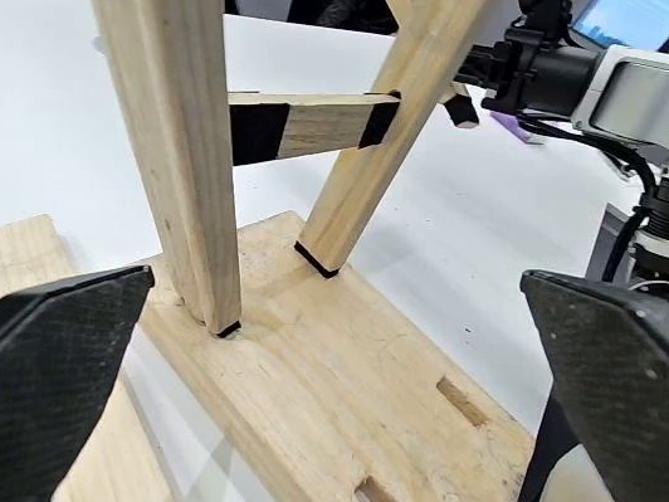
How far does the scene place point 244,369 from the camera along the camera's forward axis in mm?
194

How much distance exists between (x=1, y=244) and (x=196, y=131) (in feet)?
0.54

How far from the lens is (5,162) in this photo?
26.1 cm

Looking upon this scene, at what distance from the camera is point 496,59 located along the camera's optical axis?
0.29 meters

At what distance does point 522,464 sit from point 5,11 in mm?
592

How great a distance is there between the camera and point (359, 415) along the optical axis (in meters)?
0.20

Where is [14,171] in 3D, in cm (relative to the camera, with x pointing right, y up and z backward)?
(-21.1, 5.2, -25.9)

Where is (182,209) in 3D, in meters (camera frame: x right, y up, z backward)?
(-0.050, 0.014, -0.128)

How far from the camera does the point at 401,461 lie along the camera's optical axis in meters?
0.19

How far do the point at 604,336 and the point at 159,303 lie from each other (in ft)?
0.65

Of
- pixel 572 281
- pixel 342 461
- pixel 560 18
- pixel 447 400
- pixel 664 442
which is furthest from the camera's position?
pixel 560 18

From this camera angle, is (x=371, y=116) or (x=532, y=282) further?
(x=371, y=116)

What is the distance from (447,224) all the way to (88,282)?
408 mm

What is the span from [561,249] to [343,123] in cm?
45.3

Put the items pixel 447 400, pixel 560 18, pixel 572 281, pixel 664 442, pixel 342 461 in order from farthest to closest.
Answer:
pixel 560 18 → pixel 447 400 → pixel 342 461 → pixel 572 281 → pixel 664 442

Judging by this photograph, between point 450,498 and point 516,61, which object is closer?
point 450,498

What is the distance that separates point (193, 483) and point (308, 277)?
130mm

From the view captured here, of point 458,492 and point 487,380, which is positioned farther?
point 487,380

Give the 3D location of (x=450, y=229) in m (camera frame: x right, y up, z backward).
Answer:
(0.134, 0.025, -0.433)

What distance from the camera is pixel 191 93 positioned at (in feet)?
0.32

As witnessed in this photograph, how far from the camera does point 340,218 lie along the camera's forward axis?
9.56 inches

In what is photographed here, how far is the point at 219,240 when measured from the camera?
0.14m

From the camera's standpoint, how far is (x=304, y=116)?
156mm
